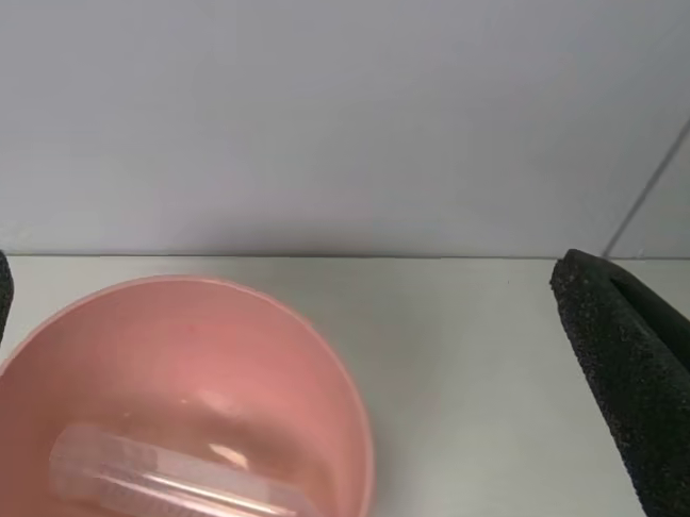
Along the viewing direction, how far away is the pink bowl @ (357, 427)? 0.253 metres
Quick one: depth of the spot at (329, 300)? 0.371 metres
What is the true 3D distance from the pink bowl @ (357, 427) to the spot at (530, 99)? 0.154 metres
